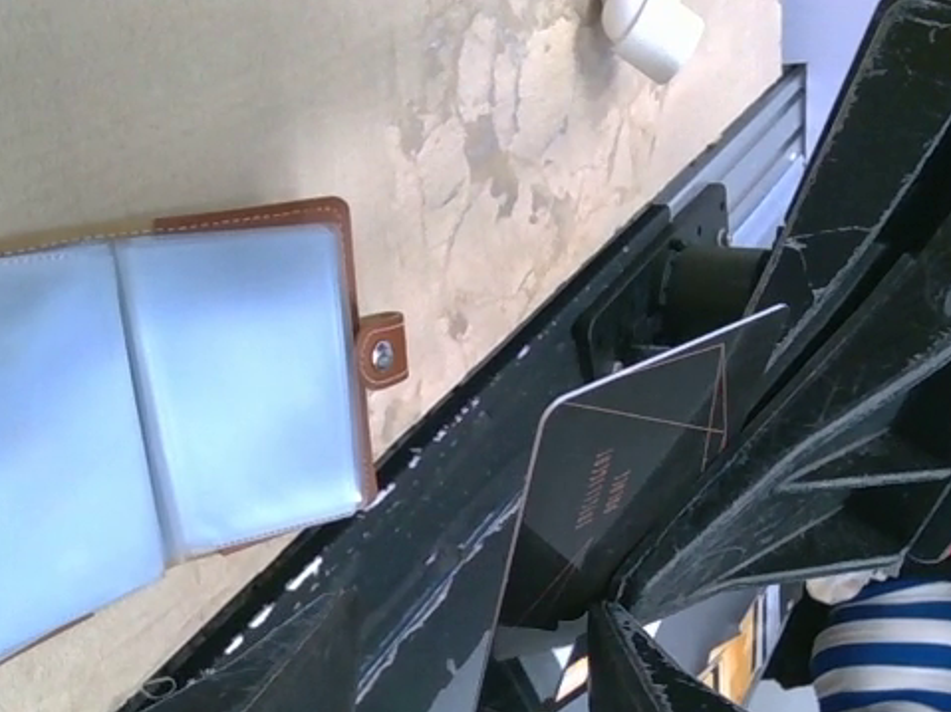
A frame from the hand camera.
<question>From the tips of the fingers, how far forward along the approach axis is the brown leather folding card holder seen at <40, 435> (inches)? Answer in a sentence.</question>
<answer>Depth-wise, along the approach, the brown leather folding card holder seen at <40, 435> lies in front of the fingers by 2.6 in.</answer>
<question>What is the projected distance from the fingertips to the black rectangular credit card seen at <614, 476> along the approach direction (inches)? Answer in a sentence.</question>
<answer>The approach-axis offset between the TCP and the black rectangular credit card seen at <614, 476> is 0.4 in.</answer>
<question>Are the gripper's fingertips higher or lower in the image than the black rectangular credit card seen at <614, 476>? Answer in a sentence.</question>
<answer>In the image, the gripper's fingertips appear lower than the black rectangular credit card seen at <614, 476>.</answer>
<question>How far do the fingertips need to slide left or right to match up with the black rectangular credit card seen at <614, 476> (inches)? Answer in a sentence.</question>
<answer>Measured left/right from the fingertips, the black rectangular credit card seen at <614, 476> sits 0.9 in to the right.</answer>
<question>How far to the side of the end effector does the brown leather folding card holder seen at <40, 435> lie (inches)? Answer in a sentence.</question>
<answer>Compared with the fingertips, the brown leather folding card holder seen at <40, 435> sits off to the side by 4.3 in to the left.</answer>
